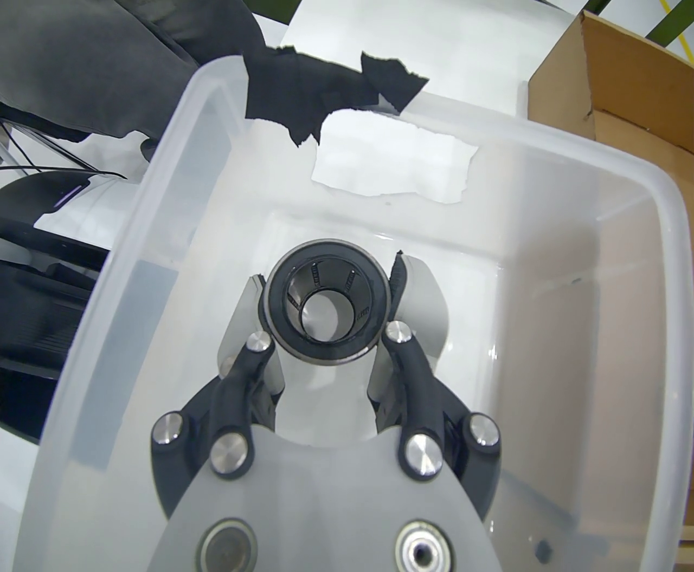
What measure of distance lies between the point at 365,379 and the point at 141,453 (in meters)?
0.142

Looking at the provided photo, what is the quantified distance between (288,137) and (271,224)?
75mm

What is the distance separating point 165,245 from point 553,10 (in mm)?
456

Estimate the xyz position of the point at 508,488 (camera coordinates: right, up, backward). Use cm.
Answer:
(9.3, -11.6, -13.0)

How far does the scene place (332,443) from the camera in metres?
0.156

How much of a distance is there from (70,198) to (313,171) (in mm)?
539

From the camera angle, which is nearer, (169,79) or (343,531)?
(343,531)

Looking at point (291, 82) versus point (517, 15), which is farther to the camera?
point (517, 15)

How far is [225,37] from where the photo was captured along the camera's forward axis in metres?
0.387

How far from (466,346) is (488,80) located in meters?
0.242

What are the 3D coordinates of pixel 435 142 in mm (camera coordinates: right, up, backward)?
(80, 110, -210)

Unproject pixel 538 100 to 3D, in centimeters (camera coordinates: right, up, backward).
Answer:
(16.5, 14.4, -19.8)

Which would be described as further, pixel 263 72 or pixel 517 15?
pixel 517 15

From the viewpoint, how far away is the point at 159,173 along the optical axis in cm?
8.5

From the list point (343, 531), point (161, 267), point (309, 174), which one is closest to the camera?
point (343, 531)

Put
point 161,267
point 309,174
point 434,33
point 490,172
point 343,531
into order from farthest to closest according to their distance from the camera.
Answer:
point 434,33, point 309,174, point 490,172, point 161,267, point 343,531

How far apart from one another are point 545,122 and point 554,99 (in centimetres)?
1.6

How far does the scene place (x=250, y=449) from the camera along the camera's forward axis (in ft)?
0.188

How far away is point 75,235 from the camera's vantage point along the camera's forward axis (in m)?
0.409

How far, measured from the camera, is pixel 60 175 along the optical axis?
17.37 inches

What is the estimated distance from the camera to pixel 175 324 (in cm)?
15.8

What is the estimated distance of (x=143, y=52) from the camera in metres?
0.292

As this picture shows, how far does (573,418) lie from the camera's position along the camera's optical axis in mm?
107
